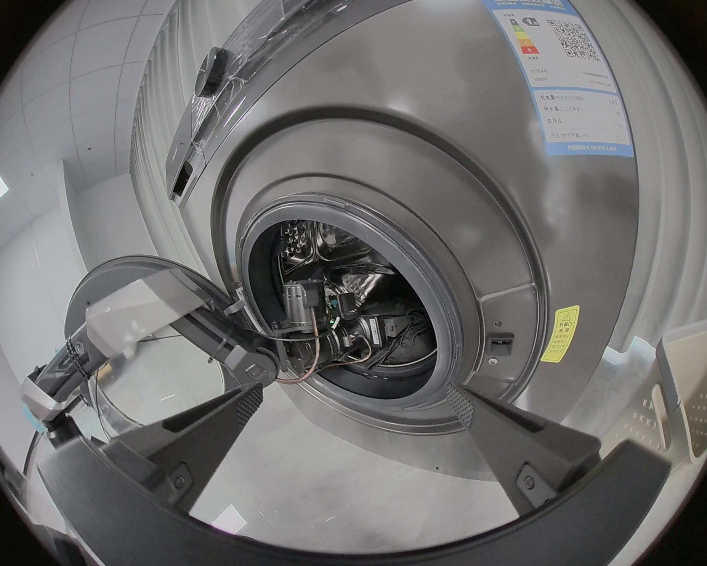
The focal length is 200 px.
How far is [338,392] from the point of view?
0.330 m

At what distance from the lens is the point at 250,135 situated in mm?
145

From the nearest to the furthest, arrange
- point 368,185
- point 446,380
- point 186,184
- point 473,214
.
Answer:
point 473,214 → point 368,185 → point 446,380 → point 186,184

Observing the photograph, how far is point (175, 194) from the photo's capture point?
27.6 cm

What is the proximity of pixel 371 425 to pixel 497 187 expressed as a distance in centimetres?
40.5

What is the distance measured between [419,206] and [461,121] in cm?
5.9

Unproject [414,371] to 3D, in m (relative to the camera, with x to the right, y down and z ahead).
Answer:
(0.097, 0.140, 0.289)

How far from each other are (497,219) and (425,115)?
0.073 m

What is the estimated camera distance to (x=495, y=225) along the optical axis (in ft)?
0.338

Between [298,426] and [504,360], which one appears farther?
[298,426]

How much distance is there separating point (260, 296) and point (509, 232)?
1.096 ft

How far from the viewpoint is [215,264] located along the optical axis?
0.318 metres

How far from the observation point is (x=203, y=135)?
165mm

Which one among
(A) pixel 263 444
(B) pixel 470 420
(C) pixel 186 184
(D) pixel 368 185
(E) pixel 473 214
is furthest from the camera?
(A) pixel 263 444

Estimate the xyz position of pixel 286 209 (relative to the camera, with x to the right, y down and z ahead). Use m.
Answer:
(-0.063, -0.070, 0.174)

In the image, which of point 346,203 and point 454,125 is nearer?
point 454,125

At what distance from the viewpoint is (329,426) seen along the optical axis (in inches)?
19.07

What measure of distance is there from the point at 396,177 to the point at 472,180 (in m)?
0.048

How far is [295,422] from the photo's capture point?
60.3 cm

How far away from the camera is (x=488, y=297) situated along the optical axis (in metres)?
0.129

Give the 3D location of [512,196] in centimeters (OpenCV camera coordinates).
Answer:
(8.9, -4.8, 8.7)

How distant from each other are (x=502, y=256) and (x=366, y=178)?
0.106 m

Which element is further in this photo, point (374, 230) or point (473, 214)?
point (374, 230)
